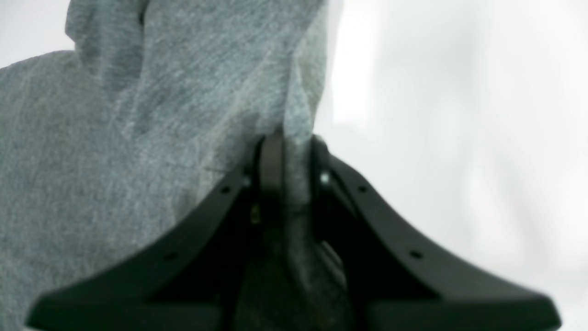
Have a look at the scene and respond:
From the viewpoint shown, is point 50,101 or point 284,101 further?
point 50,101

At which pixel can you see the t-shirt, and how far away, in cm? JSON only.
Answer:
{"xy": [138, 138], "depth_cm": 14.0}

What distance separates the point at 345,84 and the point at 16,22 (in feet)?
1.240

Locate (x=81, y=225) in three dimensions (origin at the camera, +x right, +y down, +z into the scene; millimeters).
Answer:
(-118, 33, 138)

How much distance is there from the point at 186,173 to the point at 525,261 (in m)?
0.167

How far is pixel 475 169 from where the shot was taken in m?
0.128

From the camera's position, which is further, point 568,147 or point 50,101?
point 50,101

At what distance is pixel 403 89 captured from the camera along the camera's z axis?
0.145 m

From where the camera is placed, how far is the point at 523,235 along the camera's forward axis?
117 mm

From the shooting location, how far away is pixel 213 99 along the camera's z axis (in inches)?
5.24

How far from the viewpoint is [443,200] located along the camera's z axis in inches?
5.15

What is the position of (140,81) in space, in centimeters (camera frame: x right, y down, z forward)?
(-8.8, -4.8, 14.4)

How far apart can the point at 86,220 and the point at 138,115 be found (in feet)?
0.213

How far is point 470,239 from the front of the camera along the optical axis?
0.124m

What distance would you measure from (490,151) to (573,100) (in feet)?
0.140

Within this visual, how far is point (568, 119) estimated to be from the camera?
118 mm

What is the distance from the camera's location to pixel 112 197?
13.7 centimetres
